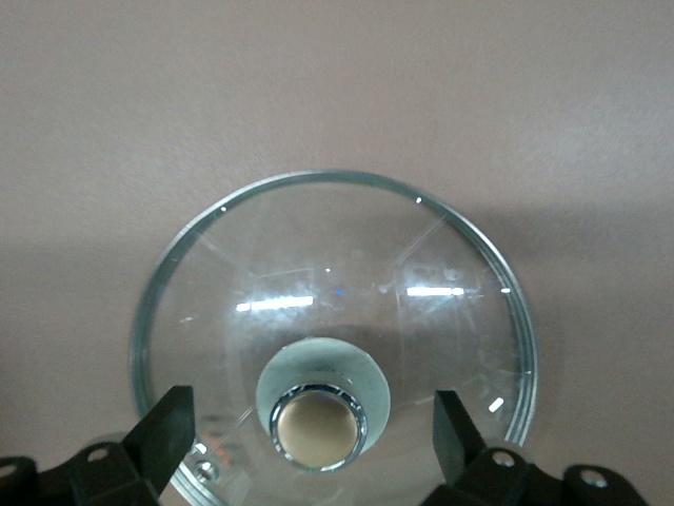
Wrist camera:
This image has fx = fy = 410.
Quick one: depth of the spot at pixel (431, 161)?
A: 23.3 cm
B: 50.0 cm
A
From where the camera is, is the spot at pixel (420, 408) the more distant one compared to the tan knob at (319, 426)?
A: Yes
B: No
A
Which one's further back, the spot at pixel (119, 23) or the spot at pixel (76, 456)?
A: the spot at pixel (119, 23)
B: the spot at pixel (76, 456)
A
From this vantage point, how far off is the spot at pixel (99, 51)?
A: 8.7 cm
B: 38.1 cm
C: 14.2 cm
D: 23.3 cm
D
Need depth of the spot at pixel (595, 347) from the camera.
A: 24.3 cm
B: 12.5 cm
A
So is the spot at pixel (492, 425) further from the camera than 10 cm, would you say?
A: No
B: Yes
B
